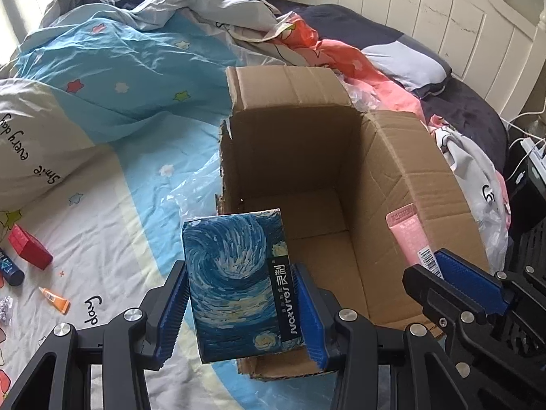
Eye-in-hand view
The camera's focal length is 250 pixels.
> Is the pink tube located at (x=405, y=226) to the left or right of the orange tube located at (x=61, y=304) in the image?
right
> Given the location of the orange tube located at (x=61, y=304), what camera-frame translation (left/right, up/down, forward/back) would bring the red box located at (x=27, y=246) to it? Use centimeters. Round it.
right 6 cm, down 9 cm, forward 1 cm
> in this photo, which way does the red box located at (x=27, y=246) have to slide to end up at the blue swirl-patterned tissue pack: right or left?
right
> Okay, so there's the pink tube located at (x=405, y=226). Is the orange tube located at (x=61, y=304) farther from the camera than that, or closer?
farther
